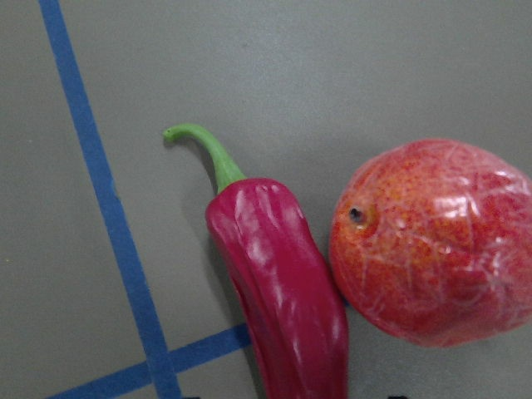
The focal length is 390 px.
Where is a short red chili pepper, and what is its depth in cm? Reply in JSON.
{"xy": [291, 299], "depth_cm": 14.2}
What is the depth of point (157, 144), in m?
0.192
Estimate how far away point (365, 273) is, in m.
0.129
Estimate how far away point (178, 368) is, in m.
0.171
